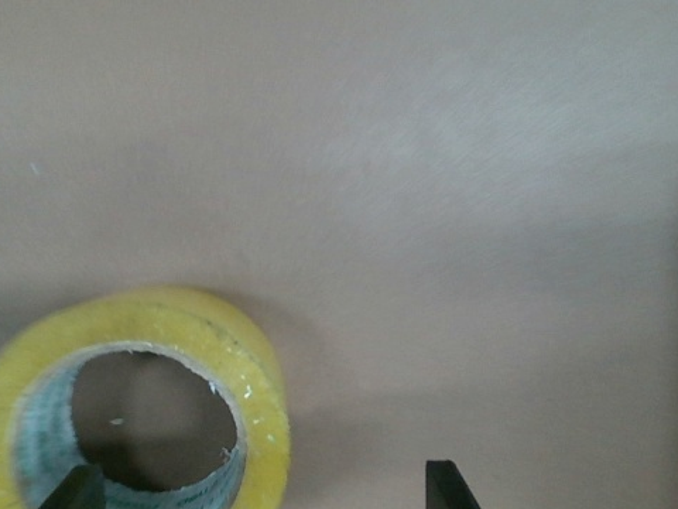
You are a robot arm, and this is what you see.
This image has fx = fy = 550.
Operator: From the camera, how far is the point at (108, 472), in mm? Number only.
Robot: 226
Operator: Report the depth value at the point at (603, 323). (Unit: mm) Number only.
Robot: 245
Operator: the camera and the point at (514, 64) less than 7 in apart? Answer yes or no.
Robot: No.
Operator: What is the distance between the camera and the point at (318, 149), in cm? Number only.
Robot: 22.8
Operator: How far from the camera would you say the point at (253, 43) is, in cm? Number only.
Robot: 22.2
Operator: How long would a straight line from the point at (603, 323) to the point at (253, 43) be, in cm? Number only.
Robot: 19.1
